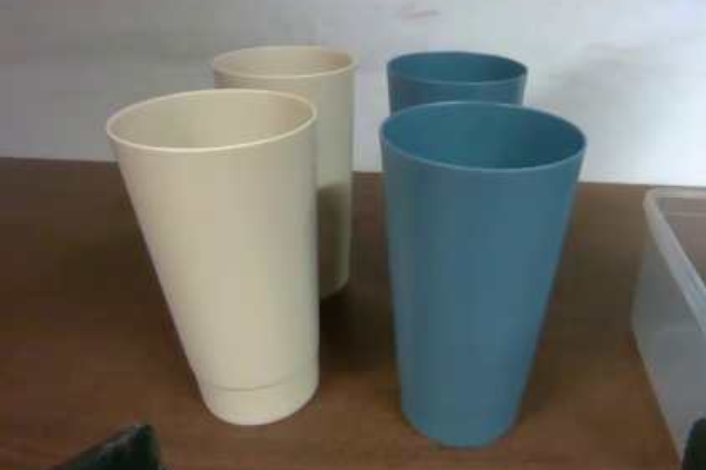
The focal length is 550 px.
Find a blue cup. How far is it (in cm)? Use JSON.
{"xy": [516, 181], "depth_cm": 20.2}
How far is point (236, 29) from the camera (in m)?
0.555
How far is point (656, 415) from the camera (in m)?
0.322
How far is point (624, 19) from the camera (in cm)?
53.3
